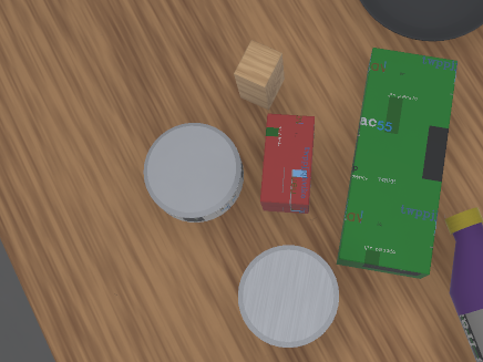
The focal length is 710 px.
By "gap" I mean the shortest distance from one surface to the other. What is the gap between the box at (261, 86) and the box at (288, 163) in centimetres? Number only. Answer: 2
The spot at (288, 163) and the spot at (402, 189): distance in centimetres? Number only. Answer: 10
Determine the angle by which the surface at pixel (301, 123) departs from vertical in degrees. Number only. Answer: 90
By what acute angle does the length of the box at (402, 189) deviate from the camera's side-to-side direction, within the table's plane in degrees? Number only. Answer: 79
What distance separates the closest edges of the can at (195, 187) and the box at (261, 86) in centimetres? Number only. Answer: 4
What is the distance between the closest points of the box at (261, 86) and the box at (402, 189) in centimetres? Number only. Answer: 8
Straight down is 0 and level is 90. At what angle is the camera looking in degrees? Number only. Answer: 13
